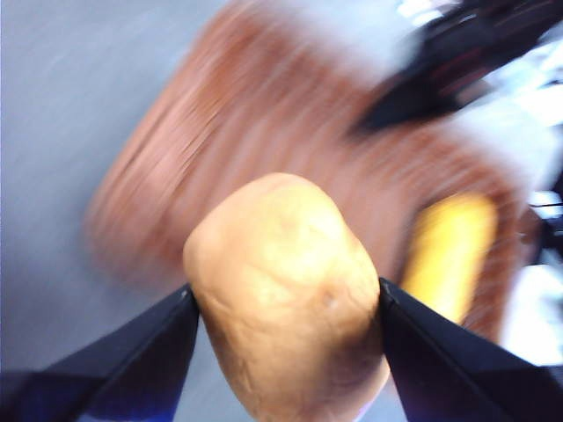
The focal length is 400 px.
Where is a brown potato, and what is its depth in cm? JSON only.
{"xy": [286, 308], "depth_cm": 10.4}
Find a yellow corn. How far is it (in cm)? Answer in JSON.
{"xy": [449, 251], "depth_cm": 33.9}
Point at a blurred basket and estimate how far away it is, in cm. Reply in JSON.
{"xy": [221, 149], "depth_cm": 34.6}
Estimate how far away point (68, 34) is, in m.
0.490
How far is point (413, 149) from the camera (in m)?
0.379
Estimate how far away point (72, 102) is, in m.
0.441
